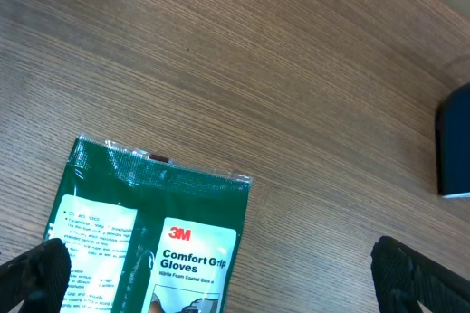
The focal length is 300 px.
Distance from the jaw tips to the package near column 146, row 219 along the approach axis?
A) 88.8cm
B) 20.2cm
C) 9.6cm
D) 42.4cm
C
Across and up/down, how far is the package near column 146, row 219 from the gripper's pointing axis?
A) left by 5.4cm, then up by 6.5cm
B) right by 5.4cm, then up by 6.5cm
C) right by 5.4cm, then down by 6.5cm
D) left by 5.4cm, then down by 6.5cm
D
